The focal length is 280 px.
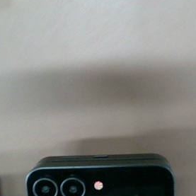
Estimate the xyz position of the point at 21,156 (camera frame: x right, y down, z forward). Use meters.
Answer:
(-0.054, 0.042, 0.201)

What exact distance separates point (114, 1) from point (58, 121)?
0.287 feet

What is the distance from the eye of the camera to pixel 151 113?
0.186 m

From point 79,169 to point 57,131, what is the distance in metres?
0.073

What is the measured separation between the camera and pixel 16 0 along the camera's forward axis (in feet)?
0.585

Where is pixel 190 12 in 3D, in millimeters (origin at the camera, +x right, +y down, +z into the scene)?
(58, -54, 171)

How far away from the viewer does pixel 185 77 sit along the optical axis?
17.9 centimetres

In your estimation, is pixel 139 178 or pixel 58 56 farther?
pixel 58 56

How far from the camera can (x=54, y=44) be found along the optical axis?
182 millimetres

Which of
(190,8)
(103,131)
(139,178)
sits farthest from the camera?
(103,131)

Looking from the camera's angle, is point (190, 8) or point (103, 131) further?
point (103, 131)

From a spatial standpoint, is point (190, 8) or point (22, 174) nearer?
point (190, 8)

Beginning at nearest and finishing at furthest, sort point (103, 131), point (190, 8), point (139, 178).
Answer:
point (139, 178) < point (190, 8) < point (103, 131)

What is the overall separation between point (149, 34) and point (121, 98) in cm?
4.6

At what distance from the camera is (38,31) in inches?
7.14

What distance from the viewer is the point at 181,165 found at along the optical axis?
0.192 metres

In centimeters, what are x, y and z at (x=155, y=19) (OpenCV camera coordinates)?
(3.7, -5.0, 17.4)

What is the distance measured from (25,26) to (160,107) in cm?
10.3

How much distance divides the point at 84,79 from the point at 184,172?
3.86 inches

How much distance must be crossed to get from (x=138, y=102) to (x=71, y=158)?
0.226 feet

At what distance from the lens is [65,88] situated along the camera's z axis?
0.616 ft

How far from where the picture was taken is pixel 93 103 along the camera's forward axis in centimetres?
18.8

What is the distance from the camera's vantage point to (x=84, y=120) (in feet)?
0.627
